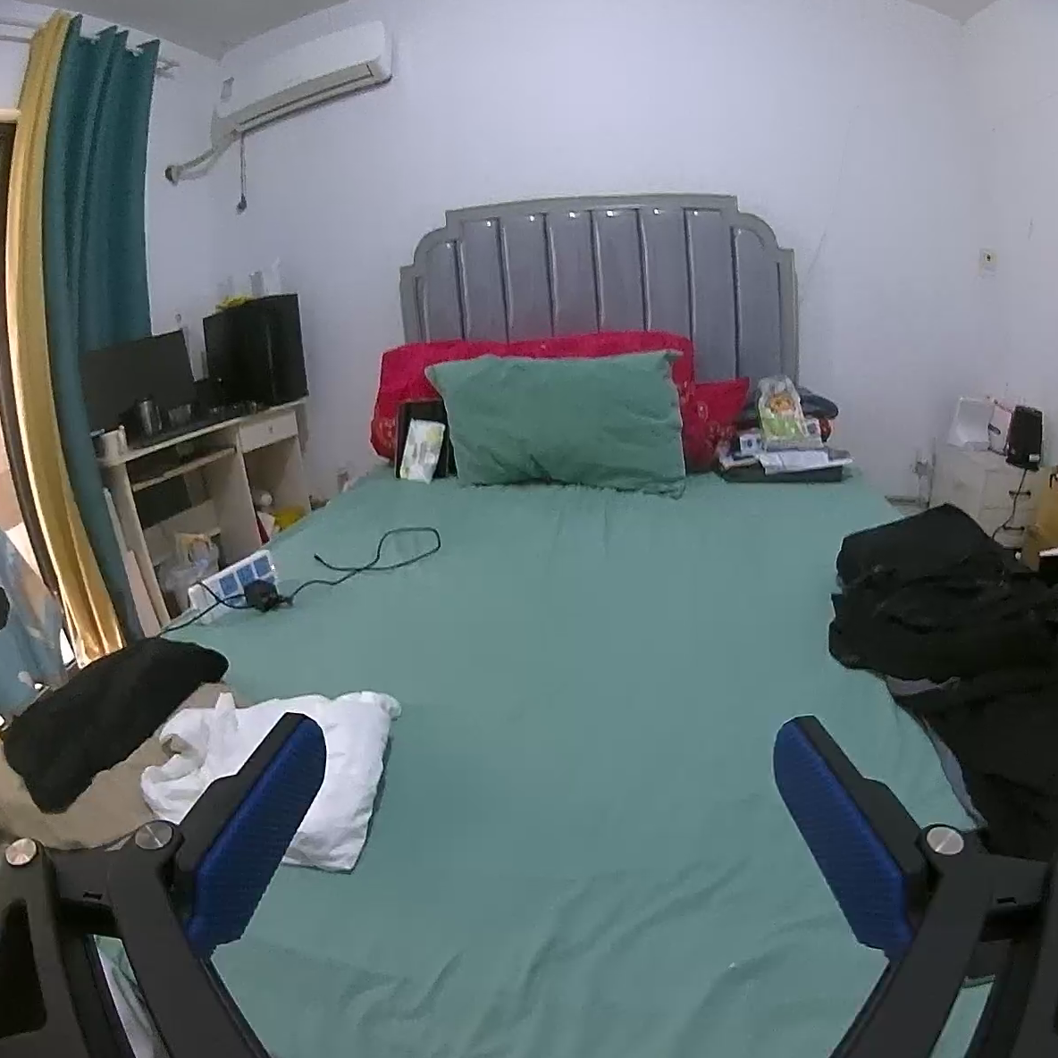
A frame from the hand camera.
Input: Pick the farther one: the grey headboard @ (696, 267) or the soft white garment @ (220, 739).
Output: grey headboard
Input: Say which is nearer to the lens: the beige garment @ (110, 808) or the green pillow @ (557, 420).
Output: beige garment
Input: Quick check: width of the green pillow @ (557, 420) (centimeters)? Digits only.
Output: 31.0
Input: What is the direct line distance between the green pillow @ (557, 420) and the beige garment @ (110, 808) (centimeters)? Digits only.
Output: 118.5
